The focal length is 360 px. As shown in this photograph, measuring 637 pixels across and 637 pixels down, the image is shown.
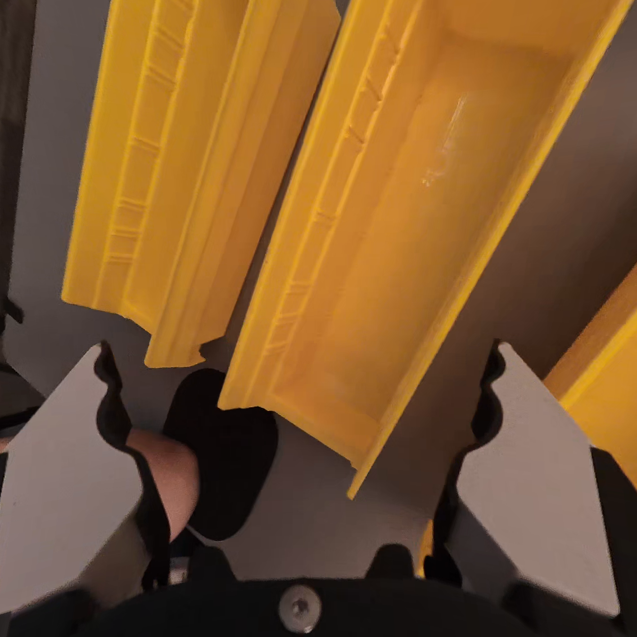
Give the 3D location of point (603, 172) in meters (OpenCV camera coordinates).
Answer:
(0.167, -0.083, 0.230)

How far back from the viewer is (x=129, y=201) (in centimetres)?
29.7

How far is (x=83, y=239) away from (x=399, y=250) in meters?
0.242

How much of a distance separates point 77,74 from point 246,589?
20.24 inches

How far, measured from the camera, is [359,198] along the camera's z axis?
0.261m

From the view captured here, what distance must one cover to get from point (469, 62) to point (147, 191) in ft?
0.818

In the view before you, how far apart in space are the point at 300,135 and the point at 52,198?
0.331 m

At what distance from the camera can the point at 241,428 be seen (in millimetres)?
334

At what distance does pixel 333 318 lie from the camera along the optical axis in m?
0.305

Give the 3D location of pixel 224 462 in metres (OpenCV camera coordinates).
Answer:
(-0.094, 0.145, 0.344)

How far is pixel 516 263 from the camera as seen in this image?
0.823ft

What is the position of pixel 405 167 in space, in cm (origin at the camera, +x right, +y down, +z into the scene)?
(6.2, -10.5, 27.5)

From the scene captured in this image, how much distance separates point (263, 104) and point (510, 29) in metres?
0.149

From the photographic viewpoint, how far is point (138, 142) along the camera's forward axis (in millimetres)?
283

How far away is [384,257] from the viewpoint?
0.285 m

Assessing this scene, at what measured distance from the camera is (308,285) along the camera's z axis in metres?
0.254

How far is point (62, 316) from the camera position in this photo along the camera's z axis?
17.97 inches

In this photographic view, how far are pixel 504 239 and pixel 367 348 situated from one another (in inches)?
4.79
